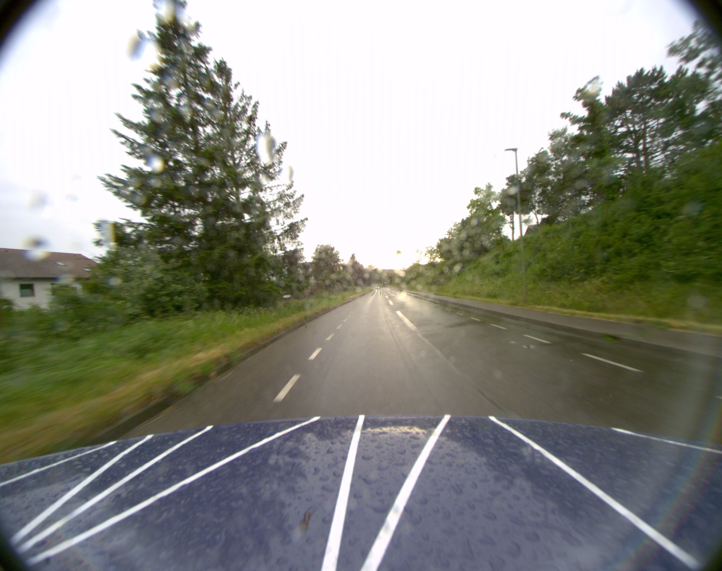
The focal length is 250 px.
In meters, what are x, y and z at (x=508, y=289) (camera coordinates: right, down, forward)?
(9.73, 0.08, 16.89)

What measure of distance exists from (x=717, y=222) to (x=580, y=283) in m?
5.27

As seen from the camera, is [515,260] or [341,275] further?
[341,275]

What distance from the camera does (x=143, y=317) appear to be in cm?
872

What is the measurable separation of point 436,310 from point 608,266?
308 inches

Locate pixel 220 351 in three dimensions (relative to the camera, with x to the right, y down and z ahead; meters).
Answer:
(-3.35, 1.47, 5.96)

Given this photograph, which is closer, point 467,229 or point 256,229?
point 256,229

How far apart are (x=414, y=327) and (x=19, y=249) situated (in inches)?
1692

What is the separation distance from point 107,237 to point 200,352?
30.1 feet

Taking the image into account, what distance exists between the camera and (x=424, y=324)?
10131mm

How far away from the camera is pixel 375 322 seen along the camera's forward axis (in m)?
11.5

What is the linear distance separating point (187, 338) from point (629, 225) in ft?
55.4

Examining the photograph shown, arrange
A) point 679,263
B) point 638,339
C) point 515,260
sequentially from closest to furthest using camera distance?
point 638,339 → point 679,263 → point 515,260

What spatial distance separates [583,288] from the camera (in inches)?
444

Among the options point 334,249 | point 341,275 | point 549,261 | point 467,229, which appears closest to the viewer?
point 549,261

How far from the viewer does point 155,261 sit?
8.98 m

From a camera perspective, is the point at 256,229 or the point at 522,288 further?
the point at 522,288

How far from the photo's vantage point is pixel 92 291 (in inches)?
397

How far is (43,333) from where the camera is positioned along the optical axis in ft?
20.8

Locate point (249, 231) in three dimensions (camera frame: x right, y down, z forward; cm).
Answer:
(-513, -255, 1149)

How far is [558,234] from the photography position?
22034 mm

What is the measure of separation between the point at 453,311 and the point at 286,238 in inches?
449

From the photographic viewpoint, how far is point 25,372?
4.09 metres
